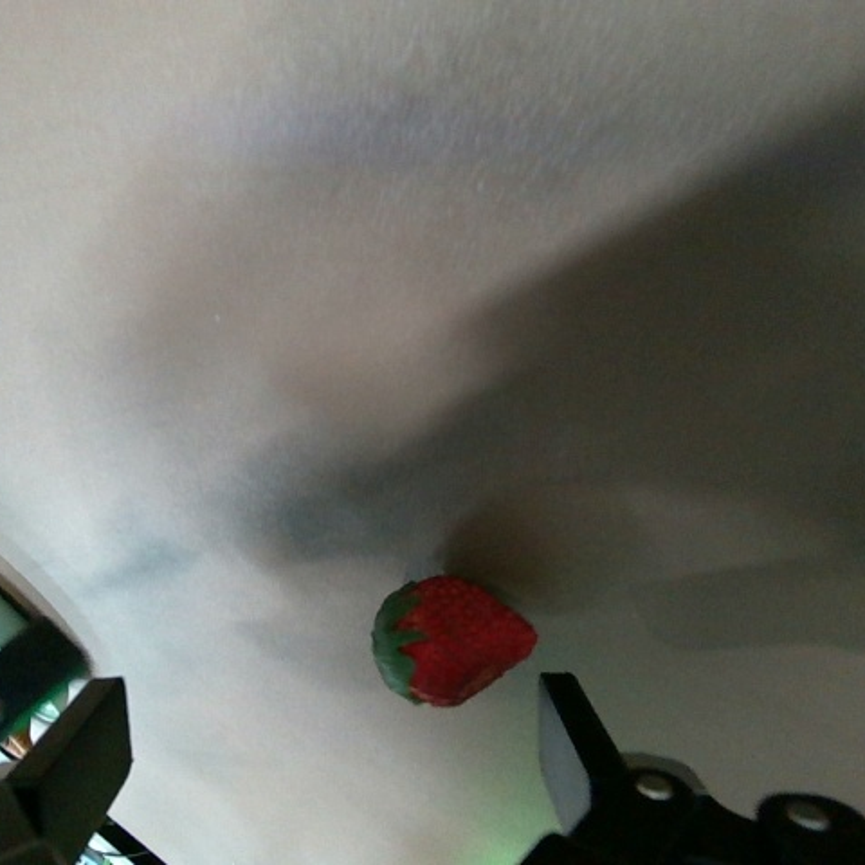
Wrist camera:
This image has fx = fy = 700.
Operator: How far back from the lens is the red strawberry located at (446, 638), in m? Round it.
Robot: 0.17 m.
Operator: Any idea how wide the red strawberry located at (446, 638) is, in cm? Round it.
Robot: 3 cm.
